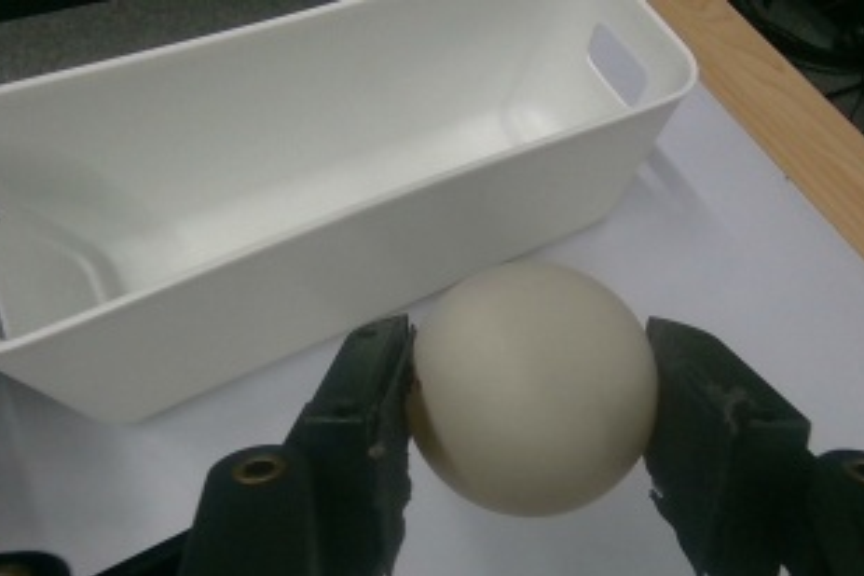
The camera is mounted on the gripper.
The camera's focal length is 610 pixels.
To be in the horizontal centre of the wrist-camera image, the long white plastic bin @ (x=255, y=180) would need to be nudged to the right.
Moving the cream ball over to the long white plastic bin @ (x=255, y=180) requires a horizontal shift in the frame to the left.
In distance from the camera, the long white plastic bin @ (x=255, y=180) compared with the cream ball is farther.
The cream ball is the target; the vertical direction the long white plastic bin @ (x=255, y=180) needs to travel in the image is down.
